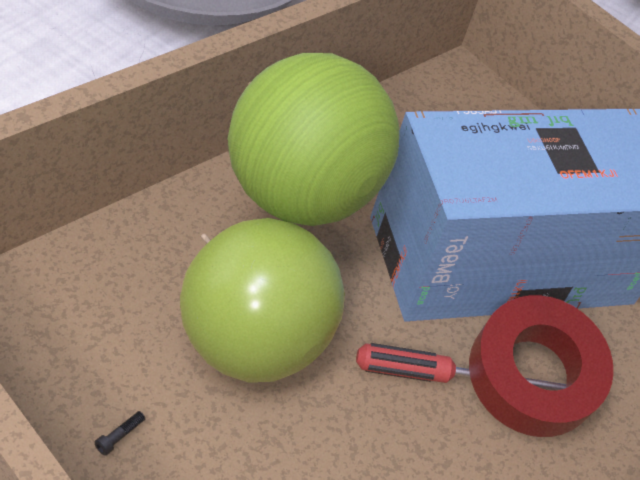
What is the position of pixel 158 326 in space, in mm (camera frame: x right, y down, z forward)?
(-73, 39, 459)

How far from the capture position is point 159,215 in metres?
0.502

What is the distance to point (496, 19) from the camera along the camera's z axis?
0.609 meters

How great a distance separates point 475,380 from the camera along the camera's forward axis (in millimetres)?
458

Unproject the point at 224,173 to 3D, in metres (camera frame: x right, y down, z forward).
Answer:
(-0.050, -0.035, 0.528)

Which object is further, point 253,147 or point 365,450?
point 365,450

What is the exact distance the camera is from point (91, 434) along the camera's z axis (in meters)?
0.418

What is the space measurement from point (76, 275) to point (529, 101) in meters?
0.298

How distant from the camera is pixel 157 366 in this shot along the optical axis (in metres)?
0.445

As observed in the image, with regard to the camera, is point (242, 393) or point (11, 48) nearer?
point (242, 393)

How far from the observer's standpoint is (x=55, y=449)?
411mm

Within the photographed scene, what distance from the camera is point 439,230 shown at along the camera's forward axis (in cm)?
44.0

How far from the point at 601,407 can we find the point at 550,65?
0.215 metres

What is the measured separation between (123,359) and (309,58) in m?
0.153

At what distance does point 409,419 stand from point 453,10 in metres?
0.266

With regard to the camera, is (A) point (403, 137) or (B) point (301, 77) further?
(A) point (403, 137)

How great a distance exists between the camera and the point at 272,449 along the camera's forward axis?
0.429 metres
